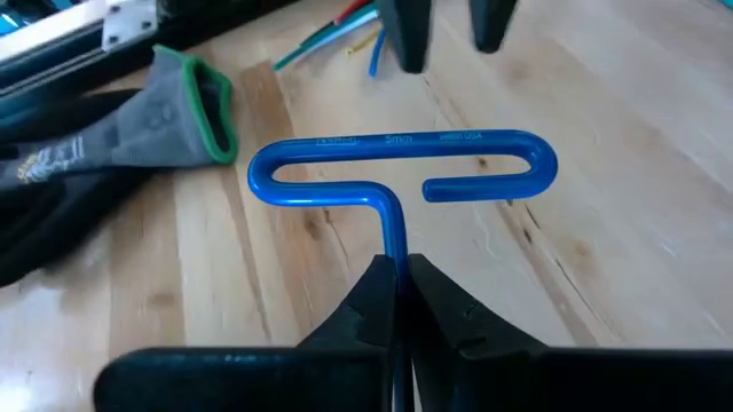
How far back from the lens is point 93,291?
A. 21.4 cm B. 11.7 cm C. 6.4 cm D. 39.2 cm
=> A
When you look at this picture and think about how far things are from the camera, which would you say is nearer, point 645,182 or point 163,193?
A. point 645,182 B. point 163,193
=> A
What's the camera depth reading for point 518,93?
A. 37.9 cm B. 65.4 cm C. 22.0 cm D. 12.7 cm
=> C
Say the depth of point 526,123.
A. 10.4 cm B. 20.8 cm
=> B
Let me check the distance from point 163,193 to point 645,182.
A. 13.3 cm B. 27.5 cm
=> B
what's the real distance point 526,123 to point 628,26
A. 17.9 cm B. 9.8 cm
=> B
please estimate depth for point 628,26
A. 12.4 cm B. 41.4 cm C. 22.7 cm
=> C
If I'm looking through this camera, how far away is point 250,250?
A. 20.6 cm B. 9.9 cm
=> A
